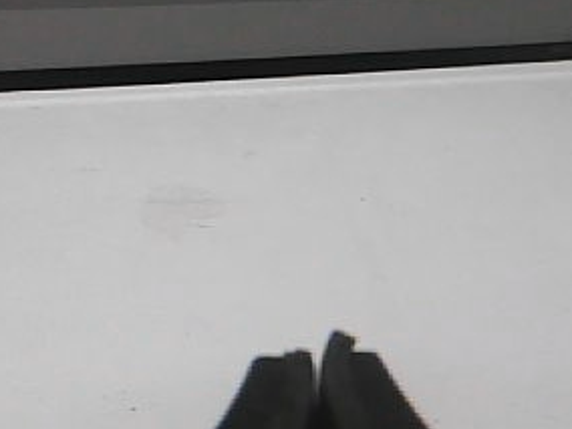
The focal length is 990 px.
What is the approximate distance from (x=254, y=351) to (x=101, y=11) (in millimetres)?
251

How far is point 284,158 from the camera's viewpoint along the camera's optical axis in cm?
49.8

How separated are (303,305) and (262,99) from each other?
0.591 ft

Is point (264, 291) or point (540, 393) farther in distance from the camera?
point (264, 291)

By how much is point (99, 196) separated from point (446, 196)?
0.539 ft

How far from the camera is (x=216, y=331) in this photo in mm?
389

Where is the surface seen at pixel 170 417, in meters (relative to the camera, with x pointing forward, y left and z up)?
(0.351, 0.041, -0.071)

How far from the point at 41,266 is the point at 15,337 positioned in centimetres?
4.4

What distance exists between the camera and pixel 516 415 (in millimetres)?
351

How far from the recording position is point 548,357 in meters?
0.377

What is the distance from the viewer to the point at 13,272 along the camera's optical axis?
0.420 m

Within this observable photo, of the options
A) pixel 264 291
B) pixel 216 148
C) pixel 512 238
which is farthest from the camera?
pixel 216 148

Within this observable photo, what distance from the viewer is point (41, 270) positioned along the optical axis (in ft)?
1.383

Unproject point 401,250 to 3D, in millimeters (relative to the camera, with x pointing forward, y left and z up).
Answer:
(433, -51, -16)

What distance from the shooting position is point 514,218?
45.3 cm

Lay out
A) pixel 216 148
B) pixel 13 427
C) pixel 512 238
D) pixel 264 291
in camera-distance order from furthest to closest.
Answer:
pixel 216 148 → pixel 512 238 → pixel 264 291 → pixel 13 427

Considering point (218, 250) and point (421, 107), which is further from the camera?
point (421, 107)

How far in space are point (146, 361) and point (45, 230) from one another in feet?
0.332

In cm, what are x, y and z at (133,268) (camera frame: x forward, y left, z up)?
(42.2, 6.4, -2.3)

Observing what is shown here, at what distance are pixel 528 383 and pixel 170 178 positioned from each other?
0.204 metres

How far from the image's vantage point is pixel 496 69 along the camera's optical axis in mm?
581

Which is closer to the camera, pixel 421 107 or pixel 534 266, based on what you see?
pixel 534 266

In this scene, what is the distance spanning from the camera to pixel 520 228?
1.467ft
